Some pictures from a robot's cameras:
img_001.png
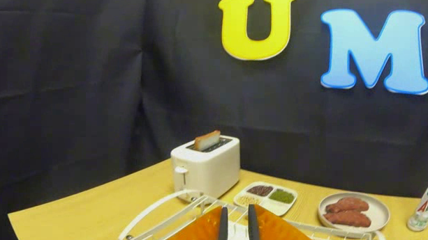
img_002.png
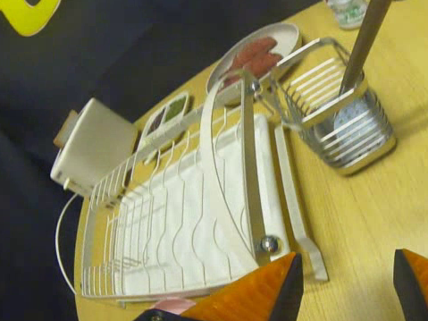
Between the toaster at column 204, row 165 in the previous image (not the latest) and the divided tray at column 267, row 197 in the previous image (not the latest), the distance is 21.4cm.
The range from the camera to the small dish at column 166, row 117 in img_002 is 65.1cm.
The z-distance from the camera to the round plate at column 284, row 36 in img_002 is 49.8cm.
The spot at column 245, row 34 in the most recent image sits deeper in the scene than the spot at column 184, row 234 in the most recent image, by 26.5cm.
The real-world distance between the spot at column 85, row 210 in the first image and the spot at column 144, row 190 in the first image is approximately 20.5cm.
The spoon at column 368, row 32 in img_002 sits 14.9cm from the camera.
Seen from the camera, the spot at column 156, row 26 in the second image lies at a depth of 66.5cm.
